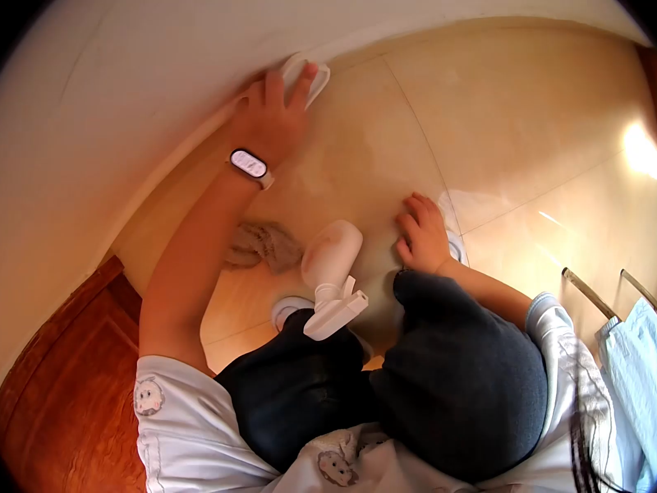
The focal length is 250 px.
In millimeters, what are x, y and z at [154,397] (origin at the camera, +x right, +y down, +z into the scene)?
(-138, 114, 133)

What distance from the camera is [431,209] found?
15.26 inches

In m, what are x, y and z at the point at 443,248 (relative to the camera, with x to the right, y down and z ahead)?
(0.189, 0.001, 0.384)

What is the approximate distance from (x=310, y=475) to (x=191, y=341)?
163 mm

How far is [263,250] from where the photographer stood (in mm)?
421

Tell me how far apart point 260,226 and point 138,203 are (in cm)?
22.8

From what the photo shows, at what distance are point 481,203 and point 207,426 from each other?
518 mm

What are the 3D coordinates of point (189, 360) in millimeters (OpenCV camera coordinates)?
(-131, 104, 192)

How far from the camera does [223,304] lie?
2.705 feet

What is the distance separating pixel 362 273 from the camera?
0.485 m

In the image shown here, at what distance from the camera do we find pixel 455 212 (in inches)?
16.50

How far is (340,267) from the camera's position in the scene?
345 millimetres

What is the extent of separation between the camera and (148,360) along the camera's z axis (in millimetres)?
153

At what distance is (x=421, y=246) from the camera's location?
378 millimetres

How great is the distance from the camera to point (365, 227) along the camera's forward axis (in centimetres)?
45.3
